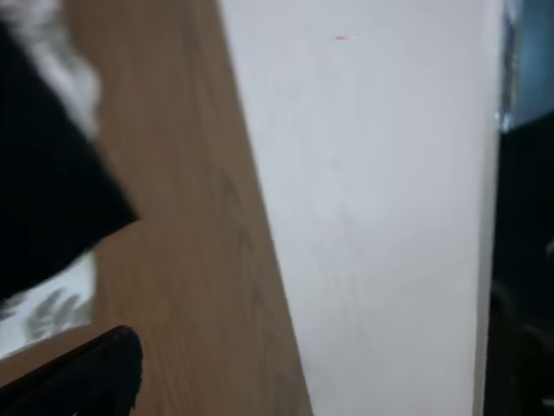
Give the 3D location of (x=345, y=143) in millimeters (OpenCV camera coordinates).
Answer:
(106, -99, 591)

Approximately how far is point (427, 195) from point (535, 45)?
0.247 m

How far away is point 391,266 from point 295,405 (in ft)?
1.278

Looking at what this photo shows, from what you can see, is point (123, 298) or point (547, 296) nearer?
point (123, 298)

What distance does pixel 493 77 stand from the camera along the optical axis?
483mm

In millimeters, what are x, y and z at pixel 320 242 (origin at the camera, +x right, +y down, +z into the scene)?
(79, 61, 694)

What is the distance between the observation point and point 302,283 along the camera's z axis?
2.477 feet

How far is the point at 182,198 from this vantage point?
48.7cm

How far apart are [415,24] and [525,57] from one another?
0.153m

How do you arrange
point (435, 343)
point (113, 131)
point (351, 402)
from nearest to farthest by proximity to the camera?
point (113, 131)
point (435, 343)
point (351, 402)

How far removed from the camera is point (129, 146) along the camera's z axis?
0.410 meters

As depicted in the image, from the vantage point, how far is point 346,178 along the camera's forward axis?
0.618 meters

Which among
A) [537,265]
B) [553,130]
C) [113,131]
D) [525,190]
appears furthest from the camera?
[537,265]

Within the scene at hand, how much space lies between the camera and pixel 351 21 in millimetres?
507

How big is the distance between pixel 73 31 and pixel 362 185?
0.422m

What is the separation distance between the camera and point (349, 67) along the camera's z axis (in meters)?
0.536

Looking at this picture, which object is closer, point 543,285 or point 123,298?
point 123,298

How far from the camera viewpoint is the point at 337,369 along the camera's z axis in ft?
2.755

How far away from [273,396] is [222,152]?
0.461 meters

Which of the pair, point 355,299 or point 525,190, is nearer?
point 525,190

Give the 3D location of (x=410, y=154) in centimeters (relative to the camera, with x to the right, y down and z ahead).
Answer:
(19.9, -8.0, 56.4)

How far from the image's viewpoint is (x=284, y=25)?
21.29 inches

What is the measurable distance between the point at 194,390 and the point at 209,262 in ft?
0.532
